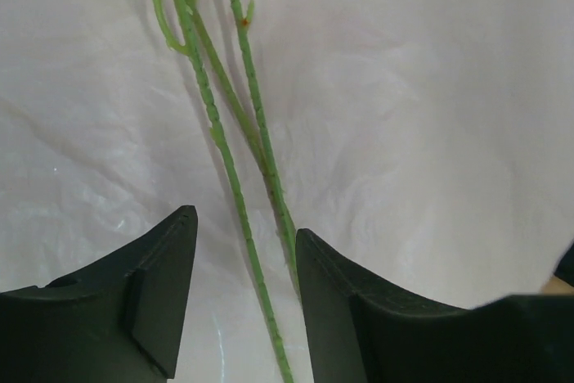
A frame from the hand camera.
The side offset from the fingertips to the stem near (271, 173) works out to 1.6 cm right.
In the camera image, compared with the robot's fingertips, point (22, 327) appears lower.
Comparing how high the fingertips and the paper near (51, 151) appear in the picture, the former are lower.
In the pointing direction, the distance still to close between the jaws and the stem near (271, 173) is 5.5 cm.
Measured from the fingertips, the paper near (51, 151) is 11.1 cm away.
